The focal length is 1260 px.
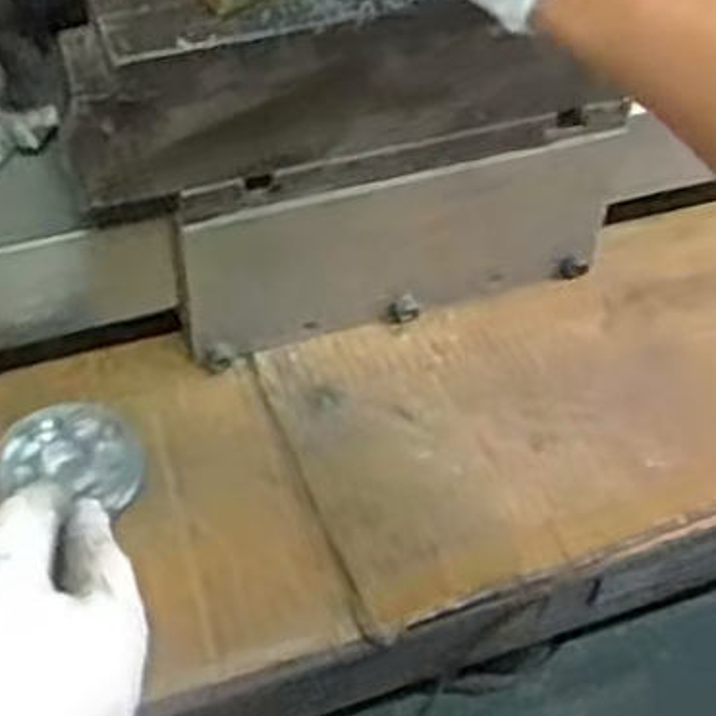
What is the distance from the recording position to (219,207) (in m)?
0.542

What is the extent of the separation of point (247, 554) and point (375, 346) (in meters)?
0.129

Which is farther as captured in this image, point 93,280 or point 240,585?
point 93,280

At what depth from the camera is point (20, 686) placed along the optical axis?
454 mm

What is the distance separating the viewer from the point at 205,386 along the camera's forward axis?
60.8 centimetres

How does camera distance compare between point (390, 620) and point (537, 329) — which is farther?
point (537, 329)

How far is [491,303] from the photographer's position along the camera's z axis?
0.648 meters

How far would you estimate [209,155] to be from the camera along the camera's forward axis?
0.503m

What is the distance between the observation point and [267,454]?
58.0 centimetres

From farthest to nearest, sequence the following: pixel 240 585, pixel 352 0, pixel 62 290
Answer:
pixel 62 290
pixel 240 585
pixel 352 0

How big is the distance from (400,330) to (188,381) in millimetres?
106

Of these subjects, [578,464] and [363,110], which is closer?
[363,110]

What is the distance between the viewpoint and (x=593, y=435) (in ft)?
1.905

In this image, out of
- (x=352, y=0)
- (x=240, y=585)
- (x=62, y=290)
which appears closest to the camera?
(x=352, y=0)

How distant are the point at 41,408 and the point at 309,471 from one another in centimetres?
12.4

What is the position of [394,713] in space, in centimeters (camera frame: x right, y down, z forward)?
(3.7, 34.3, 128.5)

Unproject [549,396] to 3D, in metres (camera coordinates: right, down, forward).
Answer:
(0.090, 0.018, 0.600)

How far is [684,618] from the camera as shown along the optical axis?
51.51 inches

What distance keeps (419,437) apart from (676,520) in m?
0.119

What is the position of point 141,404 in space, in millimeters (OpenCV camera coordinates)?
(-100, 21, 598)

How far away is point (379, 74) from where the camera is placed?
0.497 meters

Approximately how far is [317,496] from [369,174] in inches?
5.60

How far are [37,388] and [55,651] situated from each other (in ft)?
0.556
